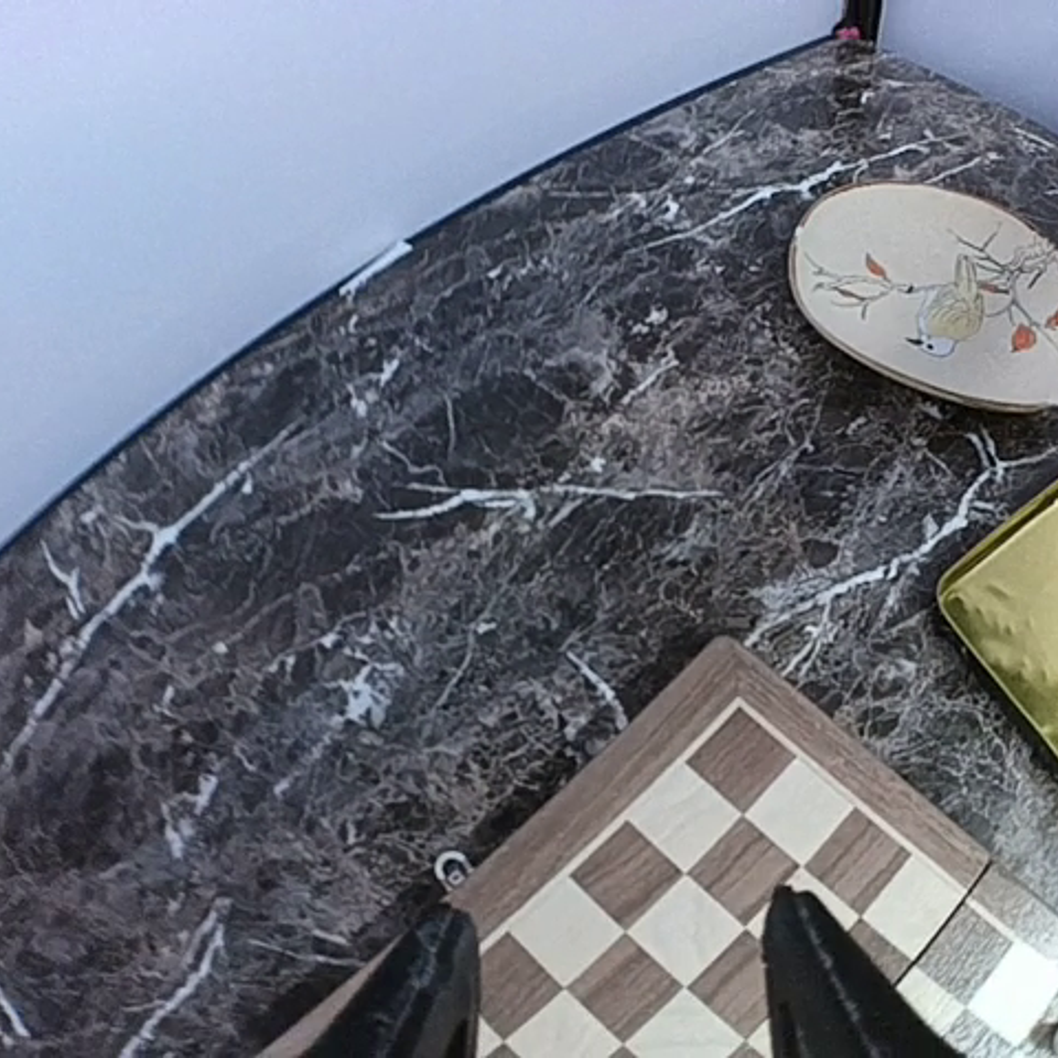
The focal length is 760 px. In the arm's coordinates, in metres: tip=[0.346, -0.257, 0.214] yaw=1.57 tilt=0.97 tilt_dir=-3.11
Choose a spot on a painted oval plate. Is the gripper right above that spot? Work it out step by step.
Painted oval plate: pixel (924, 281)
Spot straight below the gripper: (642, 941)
Error right in the image ≈ 0.184 m
Error up in the image ≈ 0.345 m
Image right, in the arm's axes = (cos(yaw), sin(yaw)) = (cos(1.57), sin(1.57)) = (0.001, 1.000)
Image up, in the arm's axes = (-sin(yaw), cos(yaw)) = (-1.000, 0.001)
Move = error right · image right + error up · image up = 0.184 · (0.001, 1.000) + 0.345 · (-1.000, 0.001) = (-0.345, 0.184) m
Target = tip + move = (0.346, -0.257) + (-0.345, 0.184) = (0.001, -0.073) m
Length of the move = √((-0.345)² + 0.184²) = 0.391 m
Lined up (within 0.02 m)? 0.391 ≥ 0.02, so no
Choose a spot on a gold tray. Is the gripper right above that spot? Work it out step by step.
Gold tray: pixel (1043, 594)
Spot straight below the gripper: (642, 941)
Error right in the image ≈ 0.197 m
Error up in the image ≈ 0.138 m
Image right, in the arm's axes = (cos(yaw), sin(yaw)) = (cos(1.57), sin(1.57)) = (0.001, 1.000)
Image up, in the arm's axes = (-sin(yaw), cos(yaw)) = (-1.000, 0.001)
Move = error right · image right + error up · image up = 0.197 · (0.001, 1.000) + 0.138 · (-1.000, 0.001) = (-0.138, 0.197) m
Target = tip + move = (0.346, -0.257) + (-0.138, 0.197) = (0.208, -0.060) m
Length of the move = √((-0.138)² + 0.197²) = 0.241 m
Lined up (within 0.02 m)? 0.241 ≥ 0.02, so no
